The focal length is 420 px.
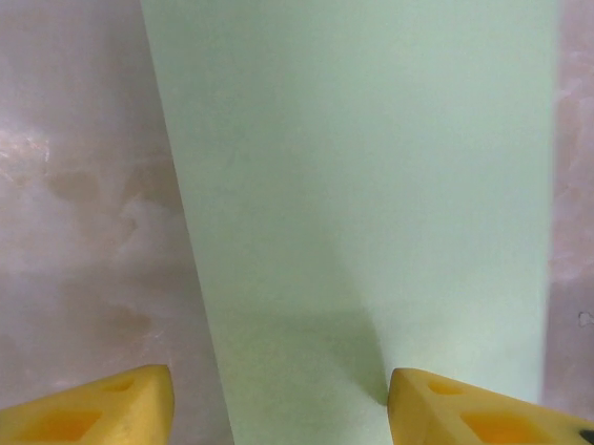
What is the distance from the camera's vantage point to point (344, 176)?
0.382 feet

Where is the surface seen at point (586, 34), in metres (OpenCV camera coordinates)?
(0.099, -0.064, 0.147)

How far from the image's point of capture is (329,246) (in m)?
0.117

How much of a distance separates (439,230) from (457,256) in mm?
13

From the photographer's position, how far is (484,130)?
0.137 meters

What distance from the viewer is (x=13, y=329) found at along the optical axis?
0.307 ft

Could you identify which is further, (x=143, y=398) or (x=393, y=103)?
(x=393, y=103)

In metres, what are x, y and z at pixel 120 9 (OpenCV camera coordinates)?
(-0.038, -0.046, 0.089)

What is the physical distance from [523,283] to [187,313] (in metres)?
0.128

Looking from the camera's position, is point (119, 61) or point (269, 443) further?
point (269, 443)

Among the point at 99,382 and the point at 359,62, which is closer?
the point at 99,382

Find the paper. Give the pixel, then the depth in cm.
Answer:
[368, 191], 12.1 cm

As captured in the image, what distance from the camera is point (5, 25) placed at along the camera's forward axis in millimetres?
81

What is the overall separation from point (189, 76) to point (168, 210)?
0.107 ft

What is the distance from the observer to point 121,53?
0.091m

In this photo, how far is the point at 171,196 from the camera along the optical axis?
0.102 metres

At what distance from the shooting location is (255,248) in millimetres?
110
